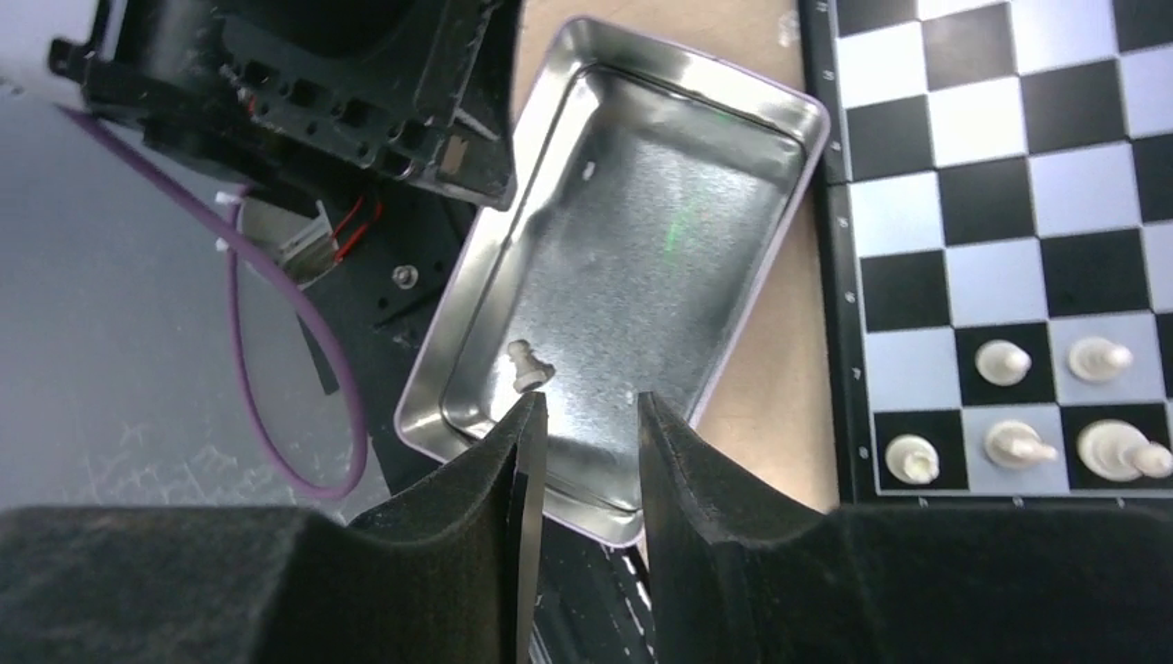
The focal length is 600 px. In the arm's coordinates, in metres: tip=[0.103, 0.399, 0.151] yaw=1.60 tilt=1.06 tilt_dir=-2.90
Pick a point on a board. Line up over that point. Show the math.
Board: pixel (995, 190)
Going straight down, the gripper lands at: (694, 410)
Gap right in the image ≈ 0.121 m
Gap up in the image ≈ 0.085 m
Image right, in the arm's axes = (cos(yaw), sin(yaw)) = (cos(1.60), sin(1.60)) = (-0.029, 1.000)
Image up, in the arm's axes = (-sin(yaw), cos(yaw)) = (-1.000, -0.029)
Move = gap right × image right + gap up × image up = 0.121 × (-0.029, 1.000) + 0.085 × (-1.000, -0.029) = (-0.089, 0.119) m
New position = tip + move = (0.103, 0.399) + (-0.089, 0.119) = (0.014, 0.518) m
Distance to move = √((-0.089)² + 0.119²) = 0.149 m
Lined up before the move (within 0.02 m)? 0.149 ≥ 0.02, so no
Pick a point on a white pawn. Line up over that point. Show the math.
White pawn: pixel (1097, 358)
Going straight down, the gripper lands at: (694, 410)
Gap right in the image ≈ 0.147 m
Gap up in the image ≈ 0.018 m
Image right, in the arm's axes = (cos(yaw), sin(yaw)) = (cos(1.60), sin(1.60)) = (-0.029, 1.000)
Image up, in the arm's axes = (-sin(yaw), cos(yaw)) = (-1.000, -0.029)
Move = gap right × image right + gap up × image up = 0.147 × (-0.029, 1.000) + 0.018 × (-1.000, -0.029) = (-0.022, 0.146) m
New position = tip + move = (0.103, 0.399) + (-0.022, 0.146) = (0.081, 0.545) m
Distance to move = √((-0.022)² + 0.146²) = 0.148 m
Lined up before the move (within 0.02 m)? 0.148 ≥ 0.02, so no
